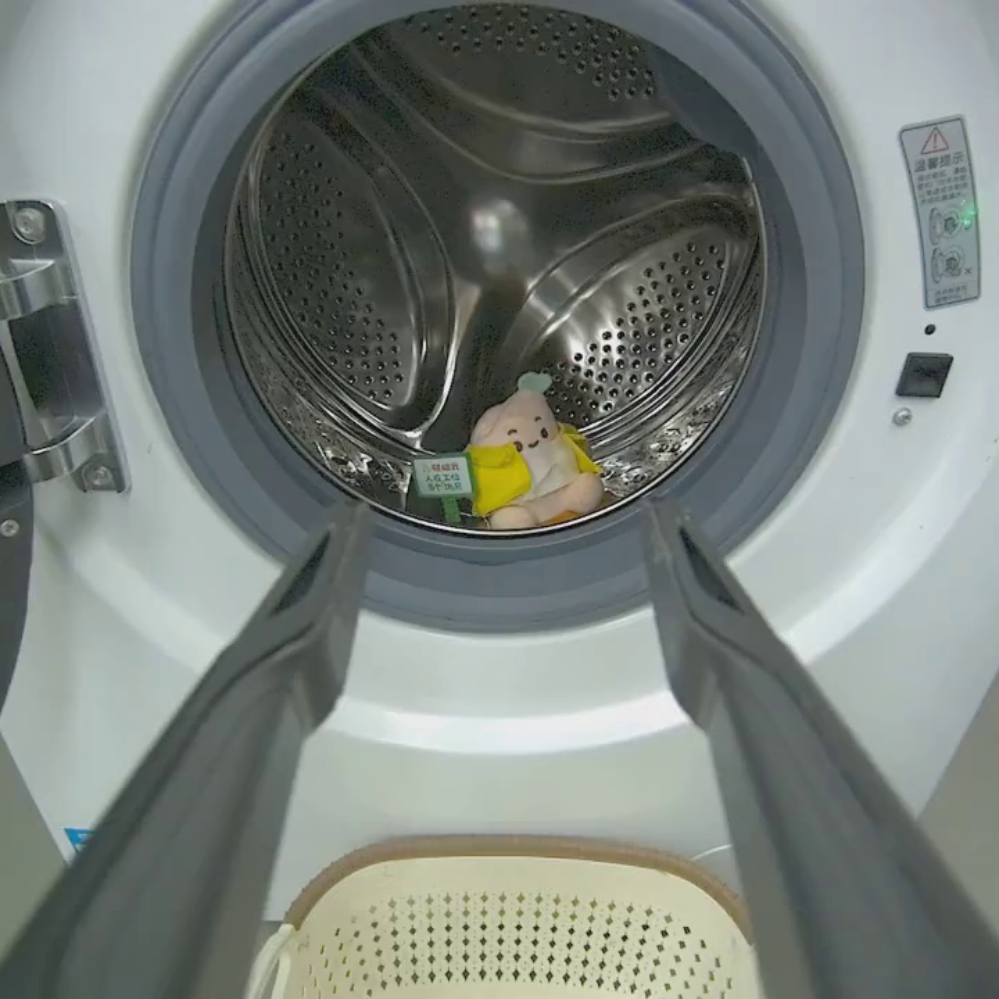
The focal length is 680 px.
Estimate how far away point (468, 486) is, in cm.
52.7
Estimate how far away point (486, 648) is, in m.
0.412
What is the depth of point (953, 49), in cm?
26.0
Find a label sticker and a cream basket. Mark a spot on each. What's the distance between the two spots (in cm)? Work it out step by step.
Label sticker: pixel (937, 150), depth ≈ 27.9 cm
Cream basket: pixel (530, 917), depth ≈ 48.2 cm
Offset in the image plane ≈ 48.3 cm
Depth offset = 48.2 - 27.9 = 20.3 cm
Straight-line distance = sqrt(offset in the image plane^2 + depth offset^2) = sqrt(48.3^2 + 20.3^2) = 52.4 cm
